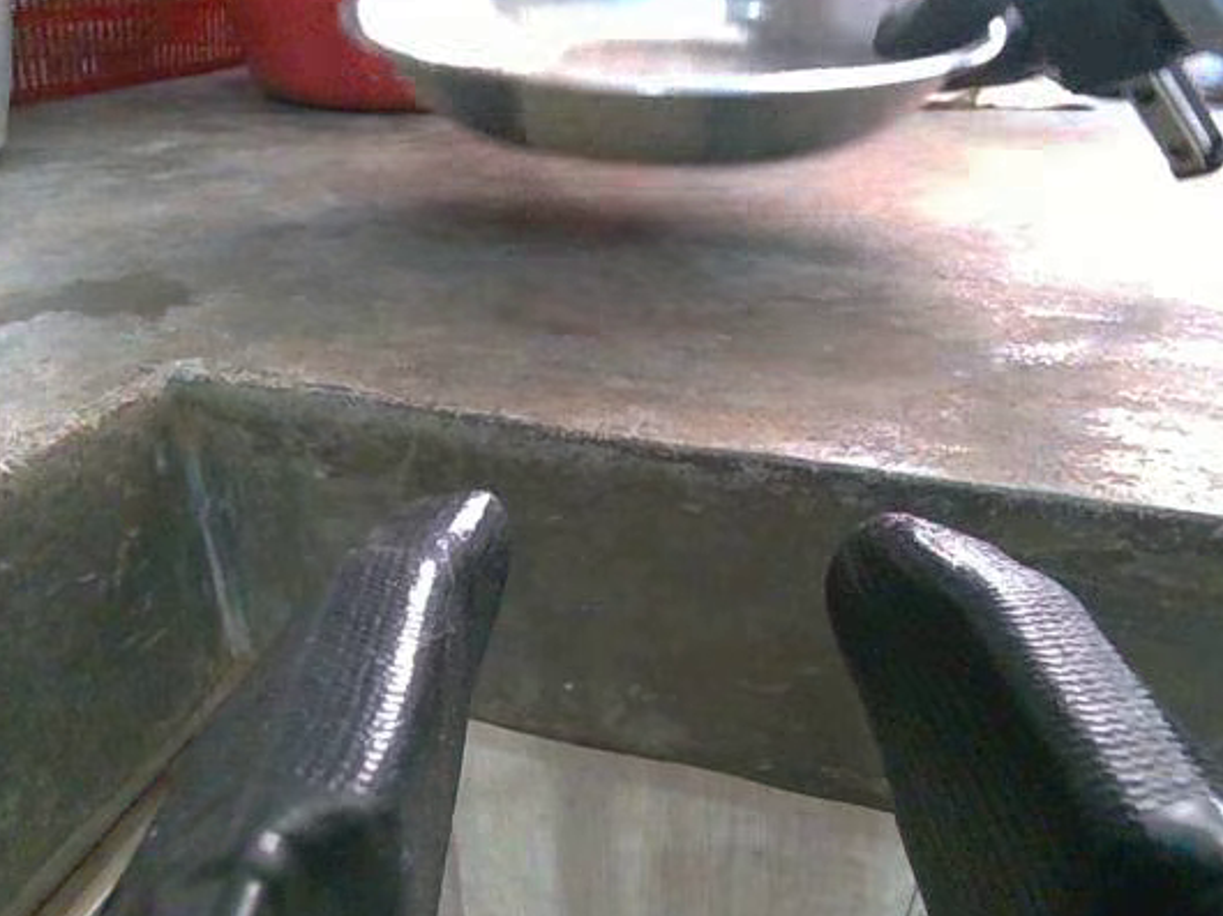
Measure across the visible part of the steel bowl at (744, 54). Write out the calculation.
Physical span ~ 15.1 cm
Opposite edges: (384, 54), (995, 54)
Span in pixels = 995 - 384 = 611 px
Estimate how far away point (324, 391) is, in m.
0.178
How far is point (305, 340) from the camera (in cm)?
20.0
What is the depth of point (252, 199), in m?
0.314
